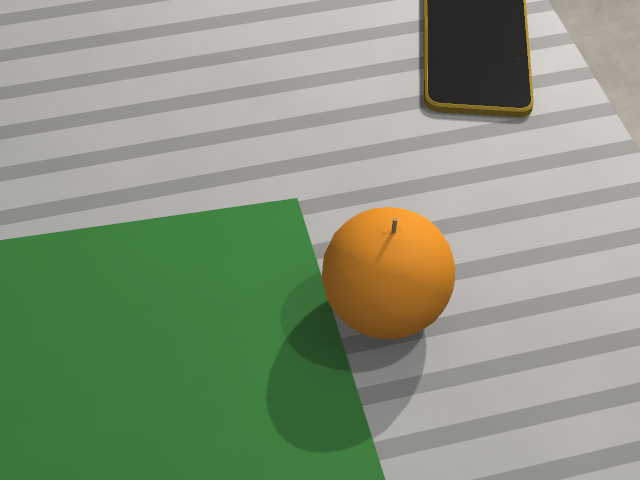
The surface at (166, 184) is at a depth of 947 millimeters.
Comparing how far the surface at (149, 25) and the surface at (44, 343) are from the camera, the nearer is the surface at (44, 343).
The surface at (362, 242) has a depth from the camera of 833 millimeters.
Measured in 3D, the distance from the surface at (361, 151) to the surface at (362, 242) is 153 millimeters.
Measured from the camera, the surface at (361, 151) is 974 millimeters away.
